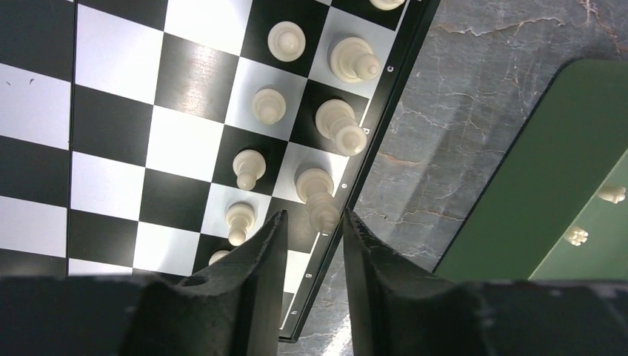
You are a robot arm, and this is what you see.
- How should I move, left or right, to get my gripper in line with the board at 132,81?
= left
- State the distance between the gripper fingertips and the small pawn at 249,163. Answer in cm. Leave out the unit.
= 4.1
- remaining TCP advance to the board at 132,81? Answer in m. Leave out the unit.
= 0.040
